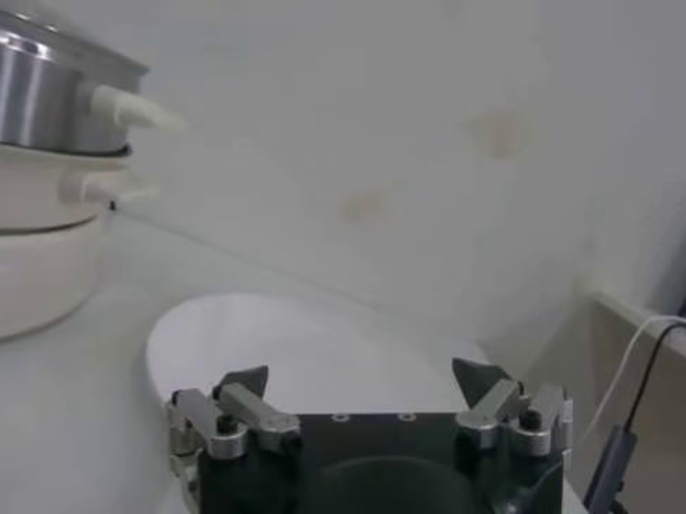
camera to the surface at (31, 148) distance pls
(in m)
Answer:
0.283 meters
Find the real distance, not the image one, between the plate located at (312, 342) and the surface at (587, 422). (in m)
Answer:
0.513 meters
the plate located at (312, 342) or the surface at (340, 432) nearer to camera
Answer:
The surface at (340, 432)
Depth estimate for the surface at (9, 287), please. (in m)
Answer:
0.315 meters
